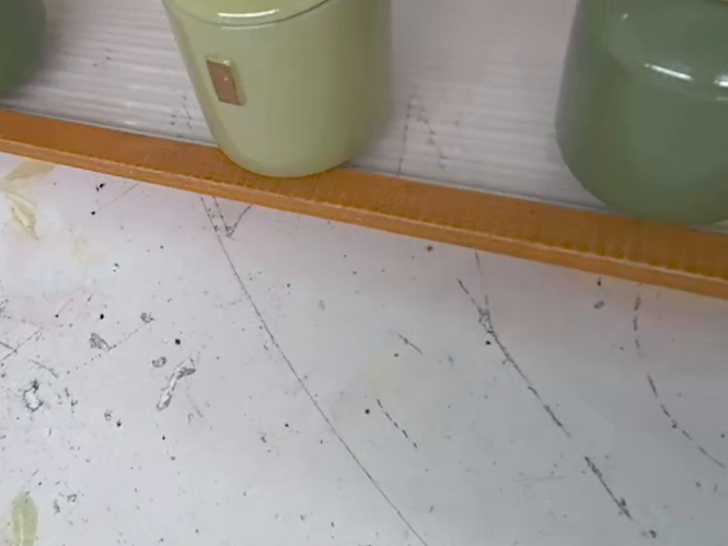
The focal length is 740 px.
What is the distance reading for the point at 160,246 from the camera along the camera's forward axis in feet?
1.070

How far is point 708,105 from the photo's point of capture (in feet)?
0.747

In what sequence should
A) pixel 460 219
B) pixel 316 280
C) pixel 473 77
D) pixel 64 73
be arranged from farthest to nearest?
pixel 64 73, pixel 473 77, pixel 316 280, pixel 460 219

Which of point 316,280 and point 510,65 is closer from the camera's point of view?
point 316,280

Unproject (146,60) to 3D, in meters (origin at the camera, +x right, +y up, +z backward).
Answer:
(-0.110, 0.101, -0.359)

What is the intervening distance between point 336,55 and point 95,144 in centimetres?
13.2

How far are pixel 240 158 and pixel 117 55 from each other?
4.53 inches

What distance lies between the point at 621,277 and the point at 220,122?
5.87 inches

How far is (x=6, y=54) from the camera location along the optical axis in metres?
0.325

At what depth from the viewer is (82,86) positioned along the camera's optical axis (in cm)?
35.7

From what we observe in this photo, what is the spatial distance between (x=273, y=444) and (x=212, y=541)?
4.1cm

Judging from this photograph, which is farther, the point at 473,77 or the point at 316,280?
the point at 473,77

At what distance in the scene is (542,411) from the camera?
290 millimetres

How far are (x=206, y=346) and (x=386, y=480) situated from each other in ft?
0.285

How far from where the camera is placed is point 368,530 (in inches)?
10.93

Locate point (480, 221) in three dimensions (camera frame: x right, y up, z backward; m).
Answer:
(0.038, 0.018, -0.293)

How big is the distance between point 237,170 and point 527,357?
13.0 cm

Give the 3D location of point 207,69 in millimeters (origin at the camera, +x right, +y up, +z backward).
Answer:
(-56, 68, -258)

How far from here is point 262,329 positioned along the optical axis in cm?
30.8

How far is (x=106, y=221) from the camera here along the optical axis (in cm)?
33.3

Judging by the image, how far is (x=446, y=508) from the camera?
28.0 cm

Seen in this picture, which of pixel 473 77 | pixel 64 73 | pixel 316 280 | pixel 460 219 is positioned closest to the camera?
pixel 460 219

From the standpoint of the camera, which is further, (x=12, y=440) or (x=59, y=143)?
(x=59, y=143)
